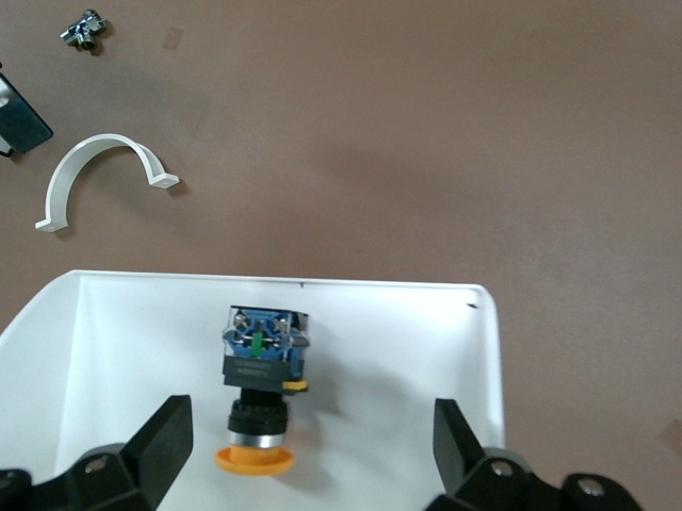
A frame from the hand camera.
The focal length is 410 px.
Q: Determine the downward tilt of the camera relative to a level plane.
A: 75 deg
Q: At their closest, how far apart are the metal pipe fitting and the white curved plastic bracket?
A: 13.9 cm
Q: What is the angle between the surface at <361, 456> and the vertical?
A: 86 deg
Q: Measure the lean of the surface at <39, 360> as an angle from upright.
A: 11 deg
